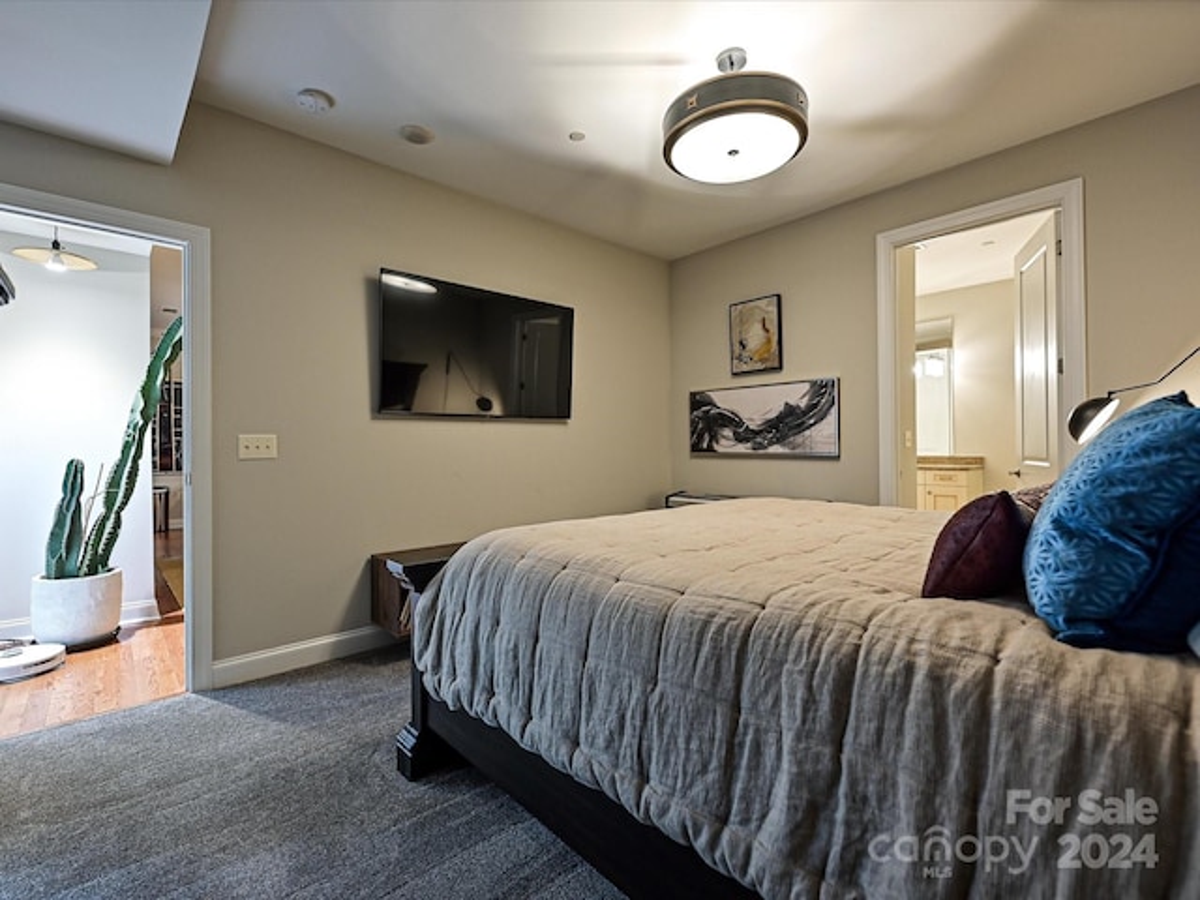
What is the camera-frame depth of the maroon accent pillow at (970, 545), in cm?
103.9
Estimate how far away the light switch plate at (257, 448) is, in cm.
260.4
